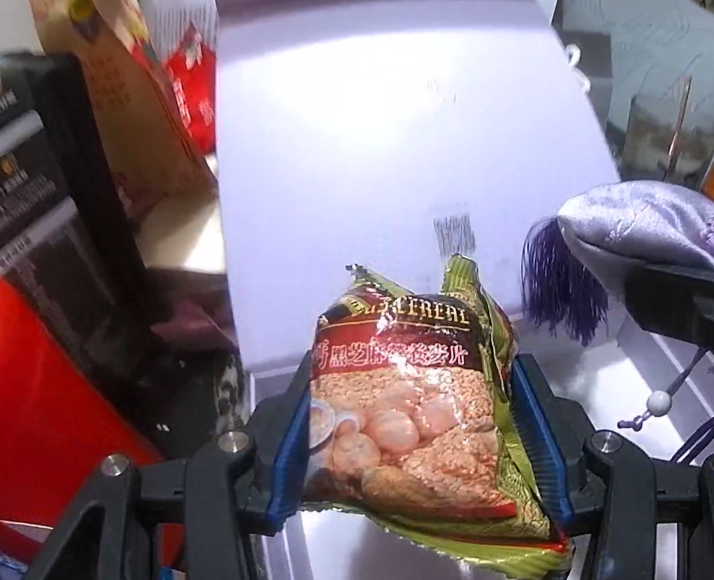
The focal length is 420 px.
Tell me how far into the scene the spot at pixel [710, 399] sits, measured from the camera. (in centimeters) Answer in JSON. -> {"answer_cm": 15.3}
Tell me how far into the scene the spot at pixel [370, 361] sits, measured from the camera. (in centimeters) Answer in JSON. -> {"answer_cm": 8.9}
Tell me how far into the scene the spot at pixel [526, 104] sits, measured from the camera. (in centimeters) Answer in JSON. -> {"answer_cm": 20.8}
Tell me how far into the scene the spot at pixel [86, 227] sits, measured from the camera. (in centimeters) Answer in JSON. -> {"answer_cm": 18.6}
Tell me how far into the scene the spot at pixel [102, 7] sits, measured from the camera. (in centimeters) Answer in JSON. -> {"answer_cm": 13.1}
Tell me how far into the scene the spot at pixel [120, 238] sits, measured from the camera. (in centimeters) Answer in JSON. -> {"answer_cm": 20.8}
